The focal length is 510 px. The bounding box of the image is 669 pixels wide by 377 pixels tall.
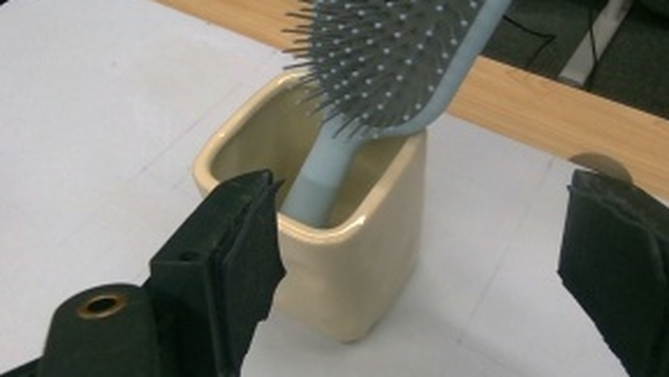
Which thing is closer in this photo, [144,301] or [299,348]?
[144,301]

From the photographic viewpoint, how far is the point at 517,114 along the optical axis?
1.263 feet

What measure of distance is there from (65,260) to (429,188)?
229 mm

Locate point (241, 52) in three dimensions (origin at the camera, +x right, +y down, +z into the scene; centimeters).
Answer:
(-7.6, -11.5, 43.3)

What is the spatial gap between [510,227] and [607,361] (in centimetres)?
9.2

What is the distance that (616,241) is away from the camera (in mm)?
80

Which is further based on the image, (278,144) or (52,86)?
(52,86)

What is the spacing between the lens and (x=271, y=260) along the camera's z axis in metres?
0.098

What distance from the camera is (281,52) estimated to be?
1.410 feet

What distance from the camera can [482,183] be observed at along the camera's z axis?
32.3cm

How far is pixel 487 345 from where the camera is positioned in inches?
10.17

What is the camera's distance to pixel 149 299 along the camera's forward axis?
7.1 centimetres

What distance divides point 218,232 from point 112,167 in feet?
1.041

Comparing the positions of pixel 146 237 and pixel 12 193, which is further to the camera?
pixel 12 193

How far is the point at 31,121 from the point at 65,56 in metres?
0.077

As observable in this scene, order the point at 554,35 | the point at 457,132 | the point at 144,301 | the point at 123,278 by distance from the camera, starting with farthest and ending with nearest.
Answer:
the point at 554,35 → the point at 457,132 → the point at 123,278 → the point at 144,301

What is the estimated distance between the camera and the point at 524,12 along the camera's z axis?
5.029 ft

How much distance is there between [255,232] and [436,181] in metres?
0.254

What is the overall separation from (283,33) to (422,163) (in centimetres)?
27.5

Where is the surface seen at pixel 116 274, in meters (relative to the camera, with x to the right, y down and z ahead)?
(-0.128, 0.051, 0.311)

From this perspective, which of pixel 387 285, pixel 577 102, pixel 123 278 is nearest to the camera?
pixel 387 285

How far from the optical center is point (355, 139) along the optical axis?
0.721ft

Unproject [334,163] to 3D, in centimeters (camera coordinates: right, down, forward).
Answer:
(0.1, -1.2, 23.4)
